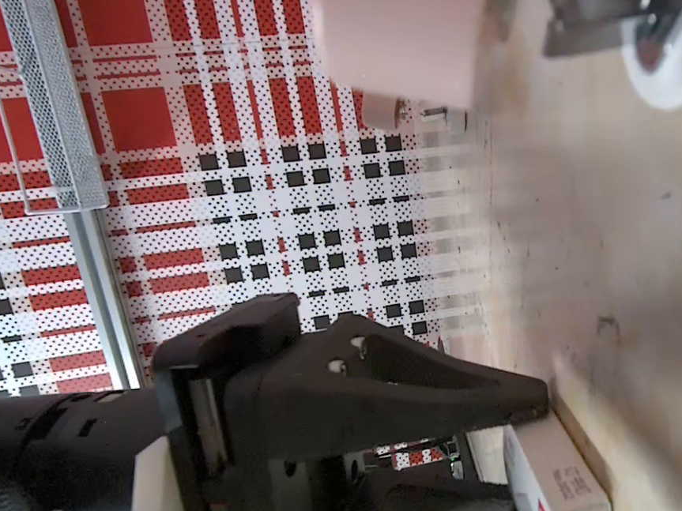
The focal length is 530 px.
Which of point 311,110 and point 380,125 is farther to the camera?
point 311,110

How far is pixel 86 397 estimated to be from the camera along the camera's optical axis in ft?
0.673

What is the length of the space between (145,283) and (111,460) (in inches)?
26.49

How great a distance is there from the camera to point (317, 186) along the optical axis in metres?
0.787

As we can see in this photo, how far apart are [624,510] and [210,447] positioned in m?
0.109

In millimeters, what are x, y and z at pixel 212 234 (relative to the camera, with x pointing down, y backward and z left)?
(-22, -808, 158)

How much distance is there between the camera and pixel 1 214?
0.824m

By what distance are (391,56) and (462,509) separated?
0.545 feet

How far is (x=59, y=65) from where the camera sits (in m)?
0.744

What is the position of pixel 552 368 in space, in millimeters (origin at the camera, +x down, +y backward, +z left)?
(32, -150, -63)

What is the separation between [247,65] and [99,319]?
14.16 inches

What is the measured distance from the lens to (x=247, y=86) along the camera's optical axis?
779mm

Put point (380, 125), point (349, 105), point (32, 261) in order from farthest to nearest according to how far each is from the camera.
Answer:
point (32, 261)
point (349, 105)
point (380, 125)

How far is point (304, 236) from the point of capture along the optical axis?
79.9cm

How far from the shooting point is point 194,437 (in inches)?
6.11

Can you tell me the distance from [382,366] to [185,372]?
6.2cm

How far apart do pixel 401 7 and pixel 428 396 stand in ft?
0.380

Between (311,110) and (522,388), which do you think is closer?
(522,388)

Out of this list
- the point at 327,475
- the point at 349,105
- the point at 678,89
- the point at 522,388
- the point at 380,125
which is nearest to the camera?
the point at 678,89

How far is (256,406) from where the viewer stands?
147mm

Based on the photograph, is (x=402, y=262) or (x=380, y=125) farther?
(x=402, y=262)

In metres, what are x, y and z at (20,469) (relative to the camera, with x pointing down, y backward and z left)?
(0.060, -0.186, 0.088)

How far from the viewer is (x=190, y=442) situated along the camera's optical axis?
154mm
